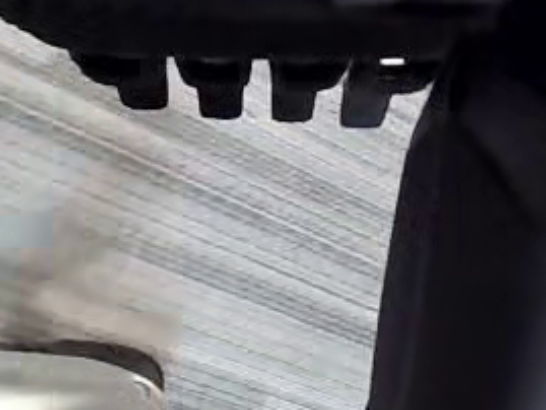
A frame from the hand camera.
Estimate how far from the lens the surface at (218, 333) is.
=> 58.0 centimetres.
Can you see whether the surface at (394, 15) or the surface at (193, 218) is farther from the camera?
=> The surface at (193, 218).
What depth does the camera see the surface at (114, 7) at?
=> 6.1 centimetres.
Would you say the surface at (232, 45) sits under 15 centimetres away from the camera?
=> Yes.
distance from camera to the surface at (59, 179)?
=> 53.0 centimetres.
How far does the camera sit from the surface at (388, 368)?
=> 5.8 centimetres.
How long would a straight line from the surface at (394, 15) to the surface at (114, 7) be?
=> 2.8 centimetres.
